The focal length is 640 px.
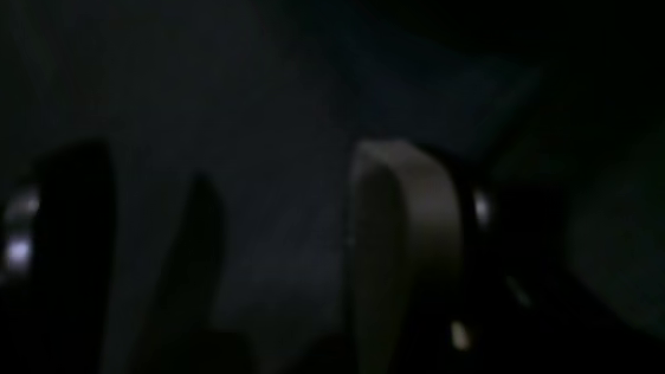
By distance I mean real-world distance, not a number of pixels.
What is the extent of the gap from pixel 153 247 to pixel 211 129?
0.102ft

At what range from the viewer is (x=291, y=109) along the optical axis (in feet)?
0.453

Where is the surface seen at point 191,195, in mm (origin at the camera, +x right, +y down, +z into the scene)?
(-33, 2, 146)

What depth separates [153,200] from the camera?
0.152 m

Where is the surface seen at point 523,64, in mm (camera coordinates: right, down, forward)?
(32, -20, 116)

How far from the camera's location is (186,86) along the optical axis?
0.157 meters

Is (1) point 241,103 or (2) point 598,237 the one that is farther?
(1) point 241,103

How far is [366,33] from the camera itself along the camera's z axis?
5.28 inches

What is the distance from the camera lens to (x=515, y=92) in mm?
115

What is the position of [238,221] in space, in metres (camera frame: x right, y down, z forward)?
(-0.021, 0.008, 0.137)

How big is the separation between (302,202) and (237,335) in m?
0.030

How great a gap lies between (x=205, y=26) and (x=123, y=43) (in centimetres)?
2.9

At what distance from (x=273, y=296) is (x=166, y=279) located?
0.030 metres

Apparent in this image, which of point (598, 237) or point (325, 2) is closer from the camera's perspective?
point (598, 237)

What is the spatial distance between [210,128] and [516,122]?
2.70 inches

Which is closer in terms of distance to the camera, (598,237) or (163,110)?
(598,237)

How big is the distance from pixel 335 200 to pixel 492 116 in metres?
0.032

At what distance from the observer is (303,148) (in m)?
0.134

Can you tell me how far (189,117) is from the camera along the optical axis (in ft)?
0.501

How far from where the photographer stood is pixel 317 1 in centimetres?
14.3

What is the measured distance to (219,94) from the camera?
150 millimetres
